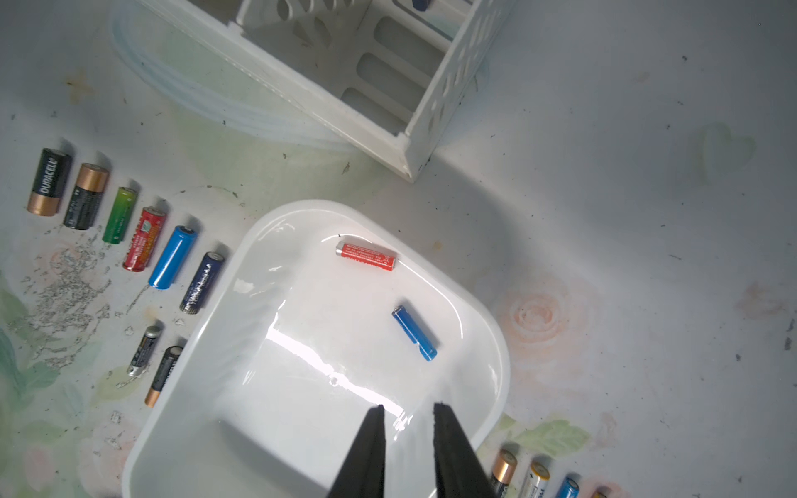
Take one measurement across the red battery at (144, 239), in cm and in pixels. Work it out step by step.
True span ≈ 5.1 cm
Opposite edges: (133, 271), (156, 207)
Apparent span = √((156 − 133)² + (271 − 207)²) = 68 px
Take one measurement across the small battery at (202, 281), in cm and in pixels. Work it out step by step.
True span ≈ 5.4 cm
Opposite edges: (187, 312), (217, 253)
Apparent span = √((217 − 187)² + (312 − 253)²) = 66 px
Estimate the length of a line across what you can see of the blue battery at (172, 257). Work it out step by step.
True span ≈ 5.3 cm
Opposite edges: (156, 288), (188, 227)
Apparent span = √((188 − 156)² + (288 − 227)²) = 69 px
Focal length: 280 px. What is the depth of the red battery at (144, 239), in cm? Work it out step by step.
Distance from the camera = focal length × true span / apparent span = 280 × 5.1 / 68 = 21.0 cm
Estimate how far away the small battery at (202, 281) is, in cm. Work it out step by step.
Distance from the camera = focal length × true span / apparent span = 280 × 5.4 / 66 = 22.9 cm
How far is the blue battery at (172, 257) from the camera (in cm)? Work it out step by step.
Distance from the camera = focal length × true span / apparent span = 280 × 5.3 / 69 = 21.5 cm
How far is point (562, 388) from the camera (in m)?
0.213
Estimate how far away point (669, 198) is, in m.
0.192
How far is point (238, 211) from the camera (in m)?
0.219
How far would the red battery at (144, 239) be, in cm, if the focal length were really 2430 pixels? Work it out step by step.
Distance from the camera = focal length × true span / apparent span = 2430 × 5.1 / 68 = 182.2 cm
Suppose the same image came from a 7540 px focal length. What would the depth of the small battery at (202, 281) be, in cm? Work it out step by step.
Distance from the camera = focal length × true span / apparent span = 7540 × 5.4 / 66 = 616.9 cm
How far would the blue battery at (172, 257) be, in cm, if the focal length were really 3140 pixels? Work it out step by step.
Distance from the camera = focal length × true span / apparent span = 3140 × 5.3 / 69 = 241.2 cm
